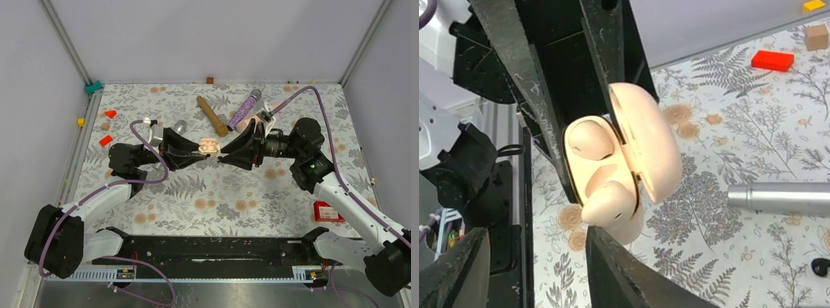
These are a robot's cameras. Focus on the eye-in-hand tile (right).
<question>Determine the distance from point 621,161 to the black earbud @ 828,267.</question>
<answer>~370 millimeters</answer>
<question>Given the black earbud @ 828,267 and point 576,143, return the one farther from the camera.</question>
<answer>the black earbud @ 828,267</answer>
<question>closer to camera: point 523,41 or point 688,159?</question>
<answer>point 523,41</answer>
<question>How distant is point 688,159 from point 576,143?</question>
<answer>~444 millimeters</answer>
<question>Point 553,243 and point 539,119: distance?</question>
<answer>~380 millimeters</answer>
